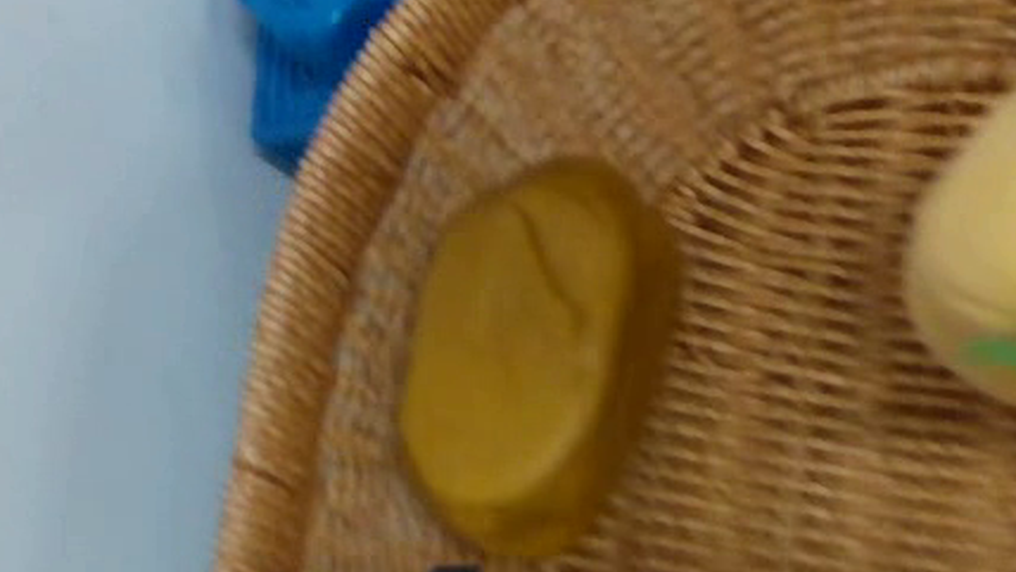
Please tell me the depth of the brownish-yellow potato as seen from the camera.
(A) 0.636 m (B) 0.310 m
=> B
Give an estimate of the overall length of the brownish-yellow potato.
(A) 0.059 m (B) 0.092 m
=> B
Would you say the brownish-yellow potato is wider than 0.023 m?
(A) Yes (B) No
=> A
